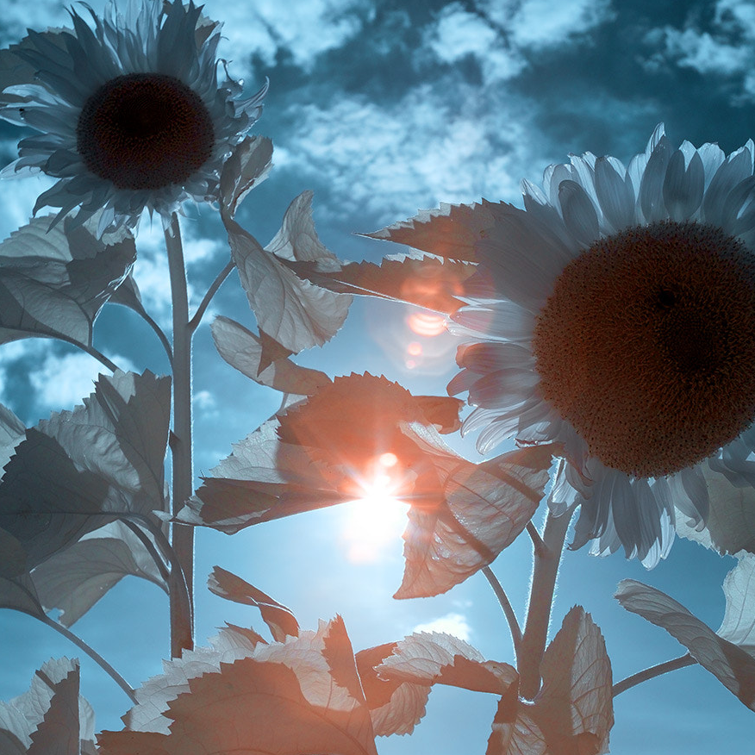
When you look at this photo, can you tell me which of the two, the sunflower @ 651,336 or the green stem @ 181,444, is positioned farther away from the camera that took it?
the green stem
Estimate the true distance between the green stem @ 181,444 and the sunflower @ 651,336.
roughly 38.5 centimeters
